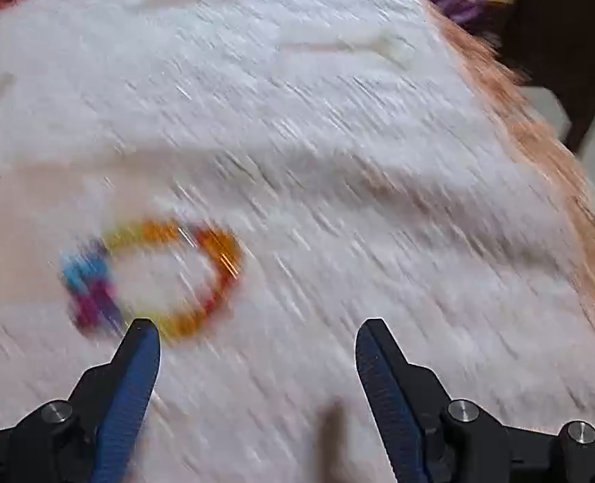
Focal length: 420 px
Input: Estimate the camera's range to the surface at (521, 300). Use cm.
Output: 16.4 centimetres
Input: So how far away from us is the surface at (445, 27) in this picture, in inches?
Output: 14.1 inches
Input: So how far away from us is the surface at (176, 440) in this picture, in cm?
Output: 13.1 centimetres
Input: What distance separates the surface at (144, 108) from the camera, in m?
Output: 0.269 metres
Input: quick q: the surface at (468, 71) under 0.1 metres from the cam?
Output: no
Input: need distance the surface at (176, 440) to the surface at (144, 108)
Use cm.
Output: 22.1 centimetres
